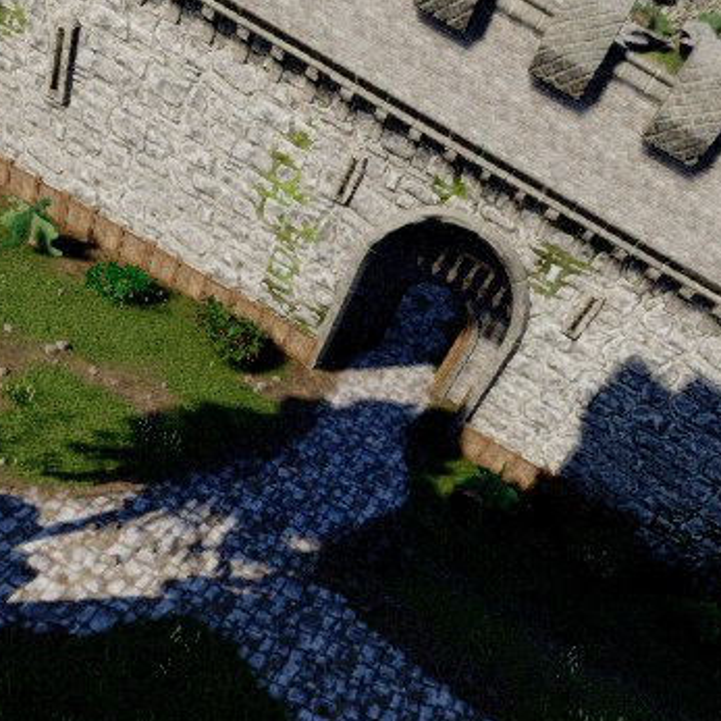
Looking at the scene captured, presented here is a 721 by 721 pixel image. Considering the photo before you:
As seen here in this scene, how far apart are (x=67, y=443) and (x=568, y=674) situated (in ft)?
41.7

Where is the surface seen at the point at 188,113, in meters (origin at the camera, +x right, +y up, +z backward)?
(-4.71, 6.72, -19.63)

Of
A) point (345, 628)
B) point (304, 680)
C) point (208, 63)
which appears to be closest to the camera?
point (304, 680)

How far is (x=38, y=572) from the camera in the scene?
12643mm

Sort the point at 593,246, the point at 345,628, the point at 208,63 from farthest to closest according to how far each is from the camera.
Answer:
1. the point at 208,63
2. the point at 593,246
3. the point at 345,628

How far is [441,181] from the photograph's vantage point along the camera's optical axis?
59.1 feet

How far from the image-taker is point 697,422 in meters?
18.4

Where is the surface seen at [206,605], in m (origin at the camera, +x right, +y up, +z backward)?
(-3.12, -5.07, -13.37)

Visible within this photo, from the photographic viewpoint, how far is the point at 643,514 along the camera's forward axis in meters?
20.1

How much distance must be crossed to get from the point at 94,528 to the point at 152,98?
12.3 m

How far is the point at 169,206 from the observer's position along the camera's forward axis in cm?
2106

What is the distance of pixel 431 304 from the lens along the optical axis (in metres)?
28.3

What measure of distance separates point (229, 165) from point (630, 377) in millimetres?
12882

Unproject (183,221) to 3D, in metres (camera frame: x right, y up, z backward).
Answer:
(-5.28, 4.08, -21.10)

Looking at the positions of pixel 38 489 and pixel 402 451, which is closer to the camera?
pixel 38 489

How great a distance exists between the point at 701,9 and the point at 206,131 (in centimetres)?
4270

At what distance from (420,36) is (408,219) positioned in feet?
14.1

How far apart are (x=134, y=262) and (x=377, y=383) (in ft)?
28.4

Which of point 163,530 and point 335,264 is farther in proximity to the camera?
point 335,264

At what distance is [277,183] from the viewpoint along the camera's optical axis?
64.3ft

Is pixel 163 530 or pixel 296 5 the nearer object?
pixel 163 530

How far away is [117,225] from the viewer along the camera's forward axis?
71.3 feet

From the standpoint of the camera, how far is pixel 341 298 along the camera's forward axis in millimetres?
20119
